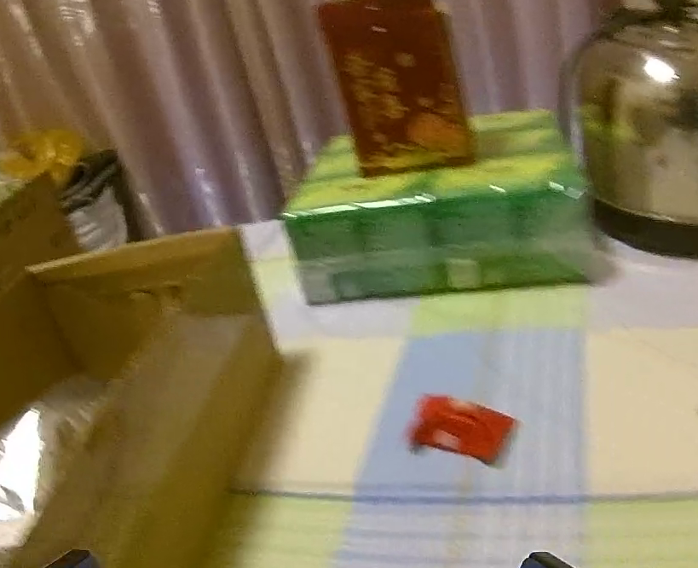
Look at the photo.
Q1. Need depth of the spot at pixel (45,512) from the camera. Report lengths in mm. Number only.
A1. 229

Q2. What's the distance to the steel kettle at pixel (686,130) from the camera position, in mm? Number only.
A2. 515

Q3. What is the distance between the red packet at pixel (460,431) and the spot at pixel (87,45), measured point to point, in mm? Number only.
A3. 1616

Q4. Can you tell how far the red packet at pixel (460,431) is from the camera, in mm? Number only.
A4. 391

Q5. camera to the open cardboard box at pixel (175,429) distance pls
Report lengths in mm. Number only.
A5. 346

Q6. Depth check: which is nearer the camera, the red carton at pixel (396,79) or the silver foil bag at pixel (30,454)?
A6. silver foil bag

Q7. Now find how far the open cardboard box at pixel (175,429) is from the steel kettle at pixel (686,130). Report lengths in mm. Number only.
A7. 496

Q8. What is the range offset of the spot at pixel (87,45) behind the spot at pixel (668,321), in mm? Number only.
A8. 1115

